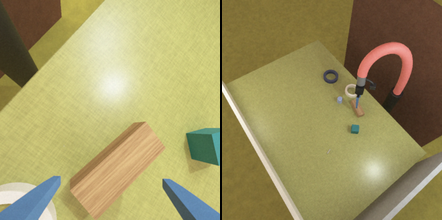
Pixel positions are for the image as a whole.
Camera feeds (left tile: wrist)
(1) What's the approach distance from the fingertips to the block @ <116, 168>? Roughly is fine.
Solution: 2 cm
